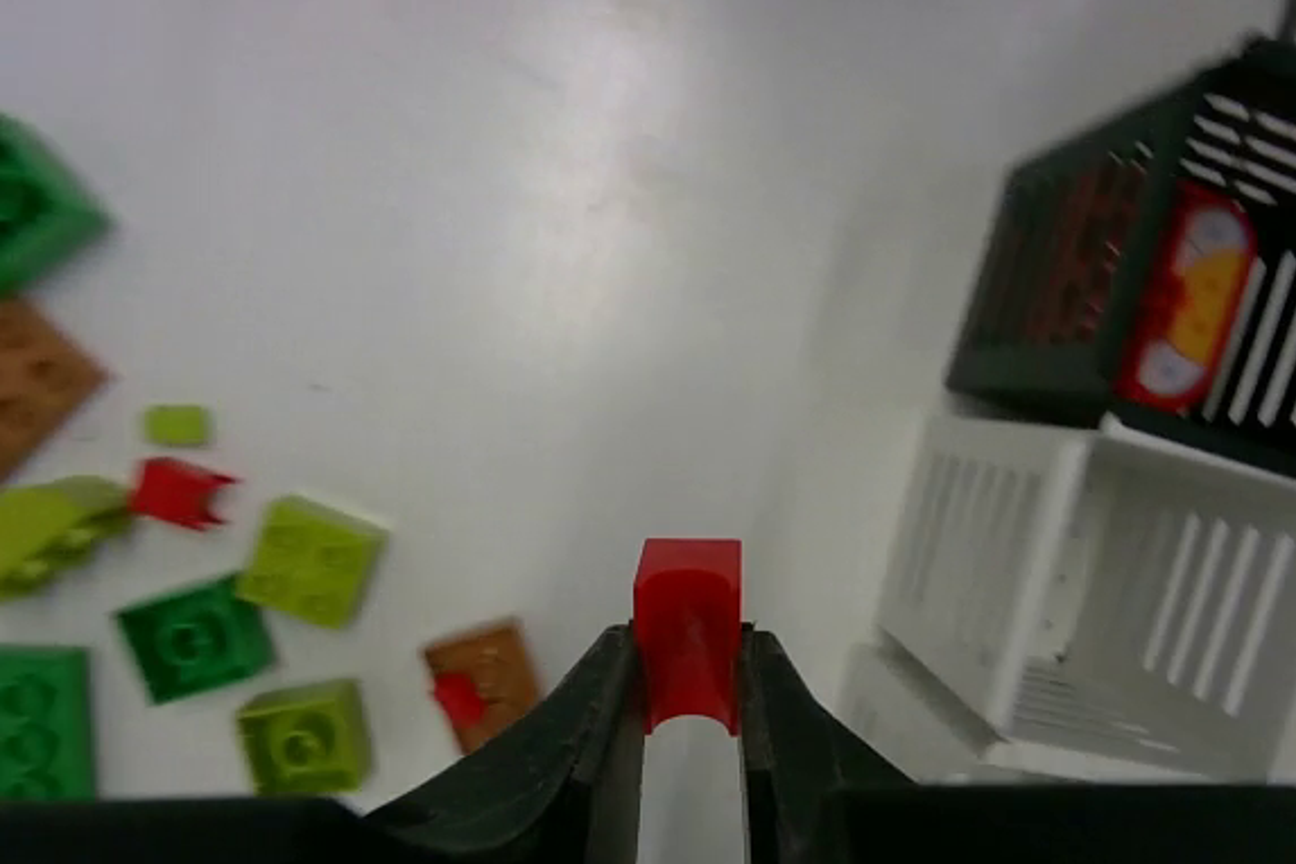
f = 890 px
Operator: What is the depth value of the small red lego @ (173, 487) in cm? Format: JSON
Robot: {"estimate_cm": 26.4}
Operator: Edge to edge, how wide is the yellow-green brick @ (313, 559) in cm? Format: JSON
Robot: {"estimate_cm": 3.3}
Operator: Let me know the depth of the yellow-green brick @ (313, 559). (Unit: cm) Format: JSON
Robot: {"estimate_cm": 26.5}
